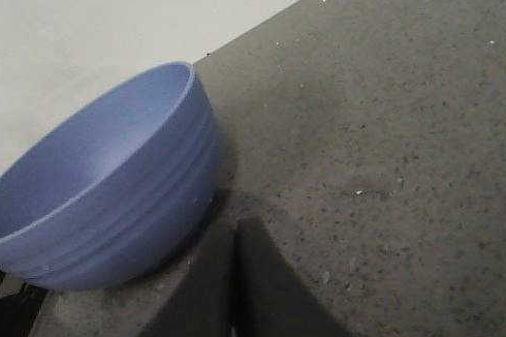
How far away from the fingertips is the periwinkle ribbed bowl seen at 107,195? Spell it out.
one hundred eight millimetres
